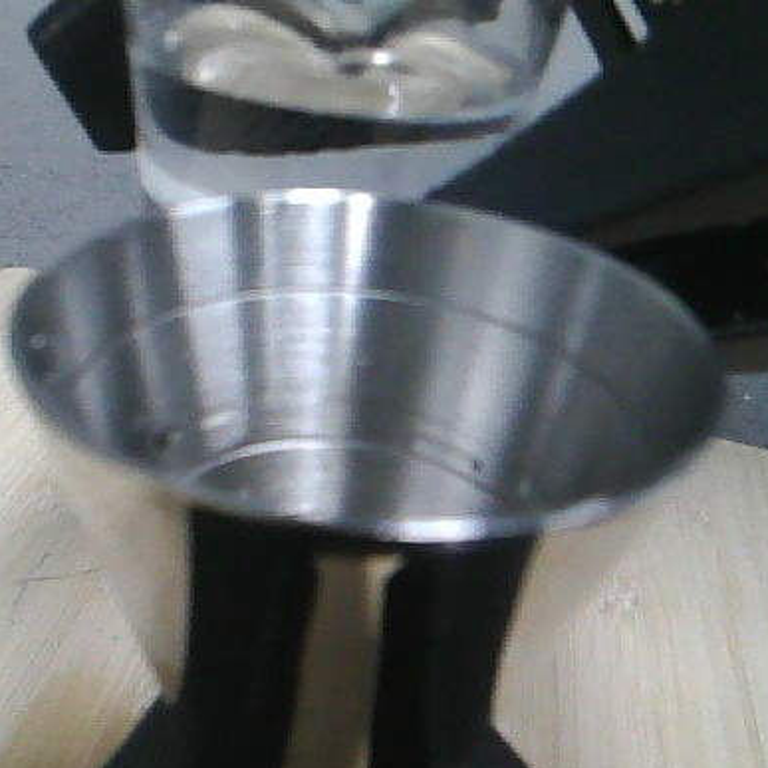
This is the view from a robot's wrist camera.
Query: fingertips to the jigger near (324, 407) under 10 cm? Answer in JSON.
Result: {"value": true}
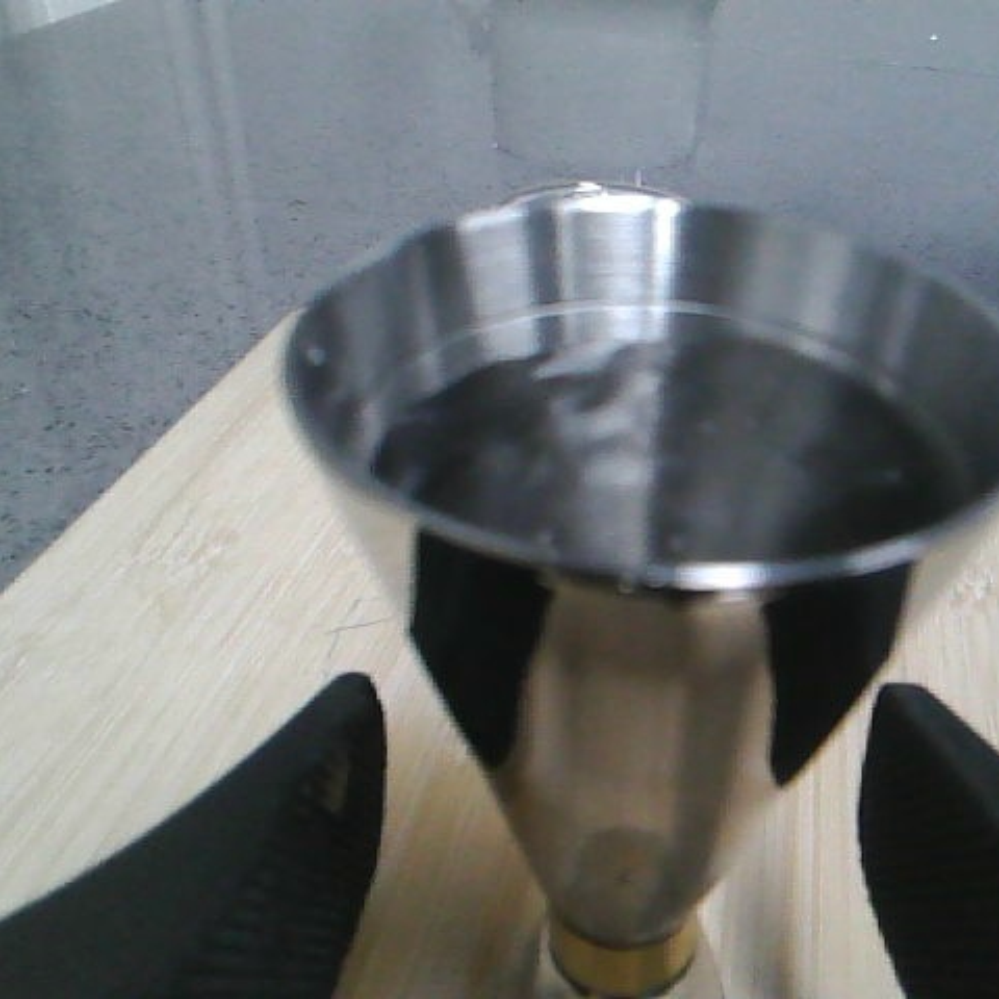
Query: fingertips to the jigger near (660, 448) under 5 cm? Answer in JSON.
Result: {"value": true}
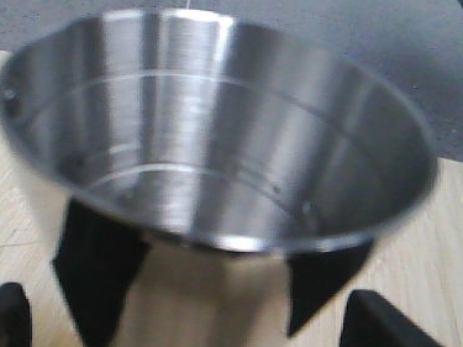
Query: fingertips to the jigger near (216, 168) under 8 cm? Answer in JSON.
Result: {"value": true}
